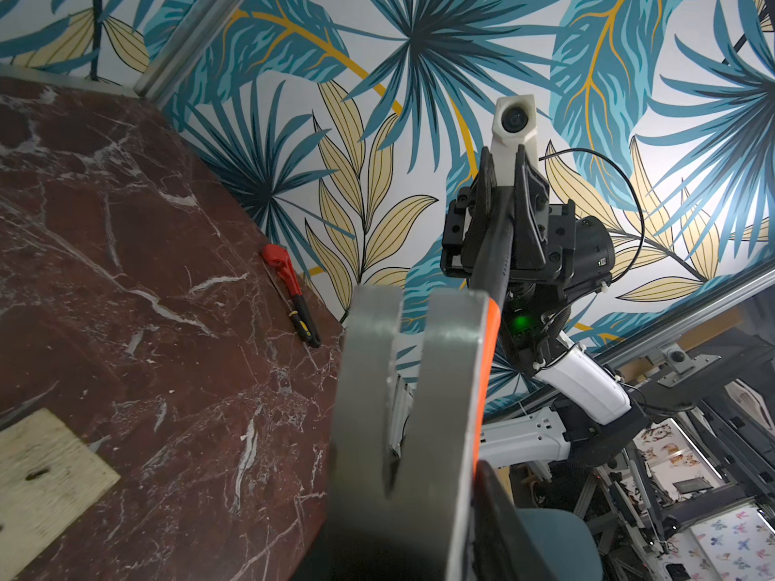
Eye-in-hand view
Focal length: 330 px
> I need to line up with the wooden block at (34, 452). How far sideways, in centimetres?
28.5 centimetres left.
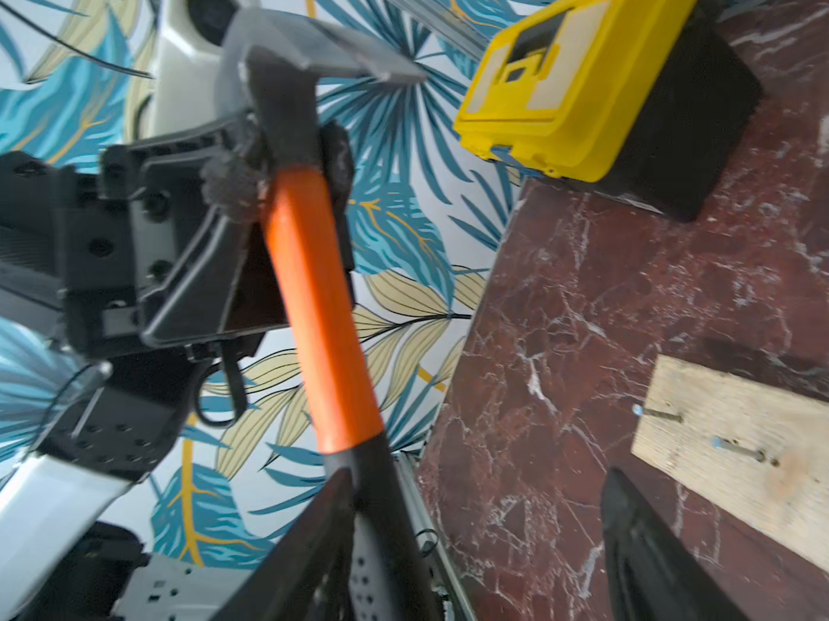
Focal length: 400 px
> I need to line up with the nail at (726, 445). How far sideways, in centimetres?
16.7 centimetres right.
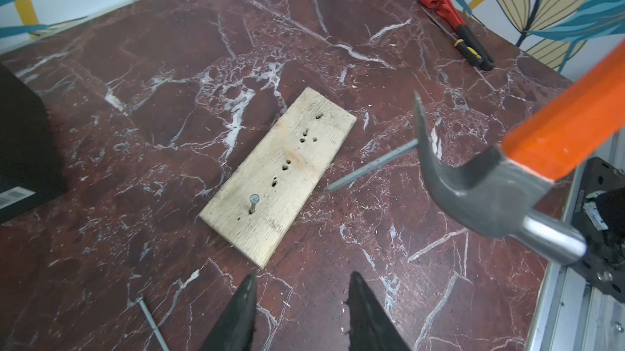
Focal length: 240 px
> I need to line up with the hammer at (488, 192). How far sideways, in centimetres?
8.7 centimetres right.
